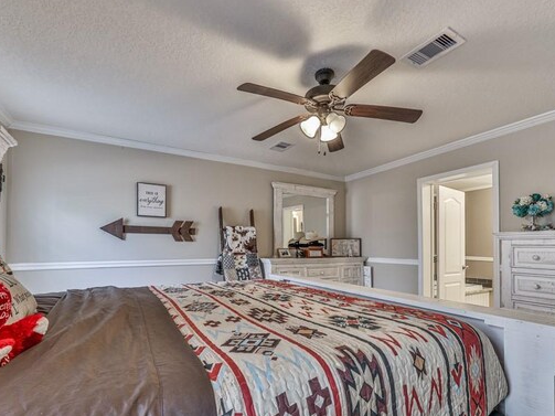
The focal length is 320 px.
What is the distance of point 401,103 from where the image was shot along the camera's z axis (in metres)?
2.61

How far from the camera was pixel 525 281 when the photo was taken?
2.57 meters

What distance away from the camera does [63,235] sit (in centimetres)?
340

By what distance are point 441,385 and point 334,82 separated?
1.93m

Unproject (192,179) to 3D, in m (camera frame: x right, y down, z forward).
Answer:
(-1.08, -0.36, 4.14)

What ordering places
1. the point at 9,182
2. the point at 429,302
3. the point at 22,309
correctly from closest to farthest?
1. the point at 22,309
2. the point at 429,302
3. the point at 9,182

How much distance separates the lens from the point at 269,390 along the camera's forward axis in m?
0.78

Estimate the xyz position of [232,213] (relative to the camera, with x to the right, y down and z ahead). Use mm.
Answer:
(-612, 85, 4395)

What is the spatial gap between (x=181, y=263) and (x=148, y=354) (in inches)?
124

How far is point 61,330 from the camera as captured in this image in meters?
1.19

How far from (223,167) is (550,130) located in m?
3.55

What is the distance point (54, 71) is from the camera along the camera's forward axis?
2.28 metres

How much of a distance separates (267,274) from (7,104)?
3143mm

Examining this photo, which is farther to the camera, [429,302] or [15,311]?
[429,302]

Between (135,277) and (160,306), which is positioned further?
(135,277)

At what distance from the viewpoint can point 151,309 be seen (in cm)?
157

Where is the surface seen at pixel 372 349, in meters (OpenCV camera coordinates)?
(0.30, 0.45, 0.99)

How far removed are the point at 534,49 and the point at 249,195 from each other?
3369 millimetres

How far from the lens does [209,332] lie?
116 cm

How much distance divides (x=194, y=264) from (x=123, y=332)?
9.64ft

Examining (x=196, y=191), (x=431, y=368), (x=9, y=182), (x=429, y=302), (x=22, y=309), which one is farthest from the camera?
(x=196, y=191)

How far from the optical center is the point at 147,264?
3.78 meters

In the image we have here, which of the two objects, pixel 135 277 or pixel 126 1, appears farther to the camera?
pixel 135 277
